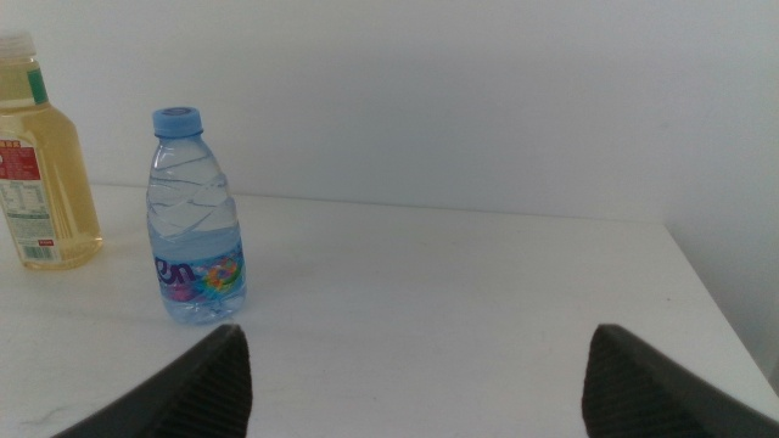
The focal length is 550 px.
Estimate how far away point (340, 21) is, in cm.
57.8
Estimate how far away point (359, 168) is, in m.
0.65
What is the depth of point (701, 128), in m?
0.58
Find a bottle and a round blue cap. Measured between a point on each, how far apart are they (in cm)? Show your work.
Bottle: pixel (190, 202), depth ≈ 39.7 cm
Round blue cap: pixel (177, 121), depth ≈ 38.2 cm
Gap across the image ≈ 5.6 cm
Depth gap = 39.7 - 38.2 = 1.5 cm
Straight-line distance = √(gap across the image² + depth gap²) = √(5.6² + 1.5²) = 5.8 cm
